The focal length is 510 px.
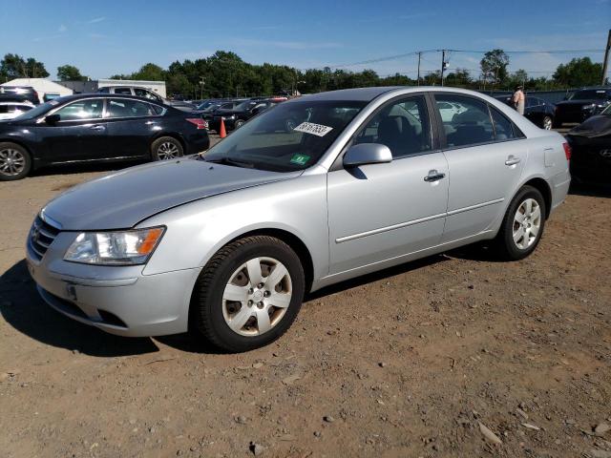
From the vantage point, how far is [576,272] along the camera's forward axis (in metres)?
4.43

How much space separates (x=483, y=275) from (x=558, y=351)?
1.30 m

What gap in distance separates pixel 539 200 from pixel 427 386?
8.86 ft

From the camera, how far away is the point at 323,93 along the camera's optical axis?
4379mm

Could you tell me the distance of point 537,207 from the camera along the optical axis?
4688mm

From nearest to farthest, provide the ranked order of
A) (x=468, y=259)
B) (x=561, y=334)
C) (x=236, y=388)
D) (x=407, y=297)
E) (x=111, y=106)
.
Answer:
(x=236, y=388), (x=561, y=334), (x=407, y=297), (x=468, y=259), (x=111, y=106)

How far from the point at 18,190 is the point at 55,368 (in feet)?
20.7

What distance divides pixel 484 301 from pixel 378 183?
1.27 m

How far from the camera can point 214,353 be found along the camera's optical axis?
310 cm

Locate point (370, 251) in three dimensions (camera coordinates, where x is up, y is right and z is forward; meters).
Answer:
(-0.16, 0.46, 3.56)

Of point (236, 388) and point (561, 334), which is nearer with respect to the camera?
point (236, 388)

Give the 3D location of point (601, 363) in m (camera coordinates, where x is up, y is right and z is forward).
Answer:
(-0.79, 1.74, 2.98)

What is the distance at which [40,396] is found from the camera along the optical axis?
8.88ft

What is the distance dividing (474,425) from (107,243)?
2092 millimetres

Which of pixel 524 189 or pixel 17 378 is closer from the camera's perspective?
pixel 17 378

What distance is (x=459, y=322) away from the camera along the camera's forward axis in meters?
3.53

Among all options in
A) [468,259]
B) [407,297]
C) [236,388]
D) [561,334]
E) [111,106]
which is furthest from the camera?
[111,106]

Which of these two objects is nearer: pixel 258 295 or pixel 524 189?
pixel 258 295

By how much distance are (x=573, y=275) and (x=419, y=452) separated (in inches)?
111

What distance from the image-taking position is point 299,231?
10.3 feet

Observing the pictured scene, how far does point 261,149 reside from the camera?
390 cm

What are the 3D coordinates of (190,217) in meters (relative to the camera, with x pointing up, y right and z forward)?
(0.07, -0.63, 2.79)

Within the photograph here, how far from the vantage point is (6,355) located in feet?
10.2
